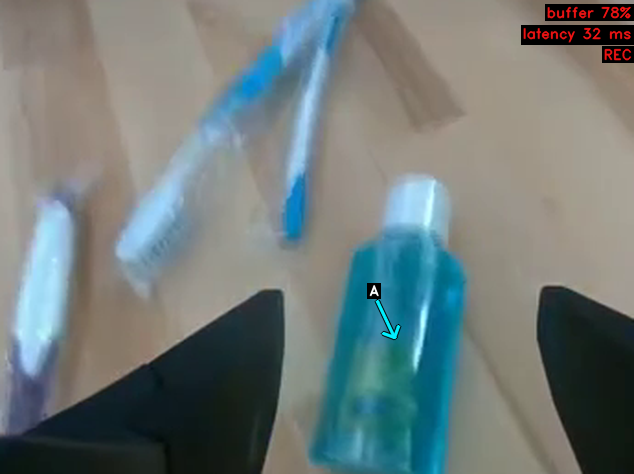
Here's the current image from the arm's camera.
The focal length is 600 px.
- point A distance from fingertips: 6.0 centimetres
